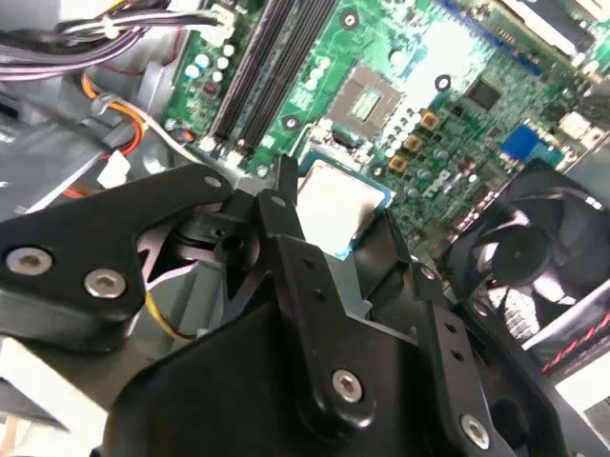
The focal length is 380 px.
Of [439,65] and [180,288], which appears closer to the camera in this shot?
[439,65]

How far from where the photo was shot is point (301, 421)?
0.198 ft

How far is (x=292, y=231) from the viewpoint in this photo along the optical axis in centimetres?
10.1

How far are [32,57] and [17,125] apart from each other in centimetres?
11.6

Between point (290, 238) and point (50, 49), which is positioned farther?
point (50, 49)

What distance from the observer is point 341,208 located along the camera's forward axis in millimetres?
147

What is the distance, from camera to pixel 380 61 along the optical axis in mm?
245

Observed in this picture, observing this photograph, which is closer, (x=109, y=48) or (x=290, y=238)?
(x=290, y=238)

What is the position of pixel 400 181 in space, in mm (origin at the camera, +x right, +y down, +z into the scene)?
(75, -35, 293)

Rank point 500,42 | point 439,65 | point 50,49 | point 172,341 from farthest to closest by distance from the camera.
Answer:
point 172,341
point 439,65
point 500,42
point 50,49

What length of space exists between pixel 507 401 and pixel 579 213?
14.8 cm

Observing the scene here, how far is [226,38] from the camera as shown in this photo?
0.233m

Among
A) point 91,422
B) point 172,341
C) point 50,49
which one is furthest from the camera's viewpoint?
point 172,341

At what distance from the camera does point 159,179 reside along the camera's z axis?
97 millimetres

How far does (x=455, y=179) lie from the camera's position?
11.49 inches

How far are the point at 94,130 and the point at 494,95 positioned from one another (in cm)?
26.1

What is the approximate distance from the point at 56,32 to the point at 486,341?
0.727 feet

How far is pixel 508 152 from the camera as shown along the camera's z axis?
0.901ft

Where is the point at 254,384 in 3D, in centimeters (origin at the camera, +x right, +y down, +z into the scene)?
(-0.8, 2.6, 6.3)

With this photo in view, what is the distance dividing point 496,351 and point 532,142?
0.716ft

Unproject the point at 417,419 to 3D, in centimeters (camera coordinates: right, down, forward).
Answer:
(2.2, 3.7, 7.1)

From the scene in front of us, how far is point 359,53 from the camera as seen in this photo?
243mm

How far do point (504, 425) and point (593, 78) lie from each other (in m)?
0.181
